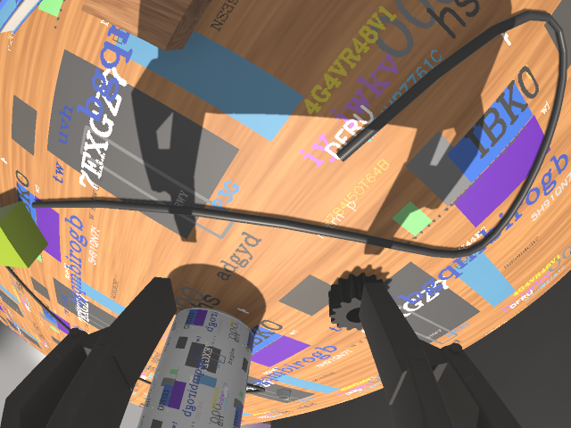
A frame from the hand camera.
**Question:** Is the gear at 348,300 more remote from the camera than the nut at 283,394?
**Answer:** No

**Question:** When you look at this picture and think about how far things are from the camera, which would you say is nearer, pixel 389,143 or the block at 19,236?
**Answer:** Pixel 389,143

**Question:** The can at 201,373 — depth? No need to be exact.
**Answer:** 6 in

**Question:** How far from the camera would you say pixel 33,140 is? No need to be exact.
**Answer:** 4 in

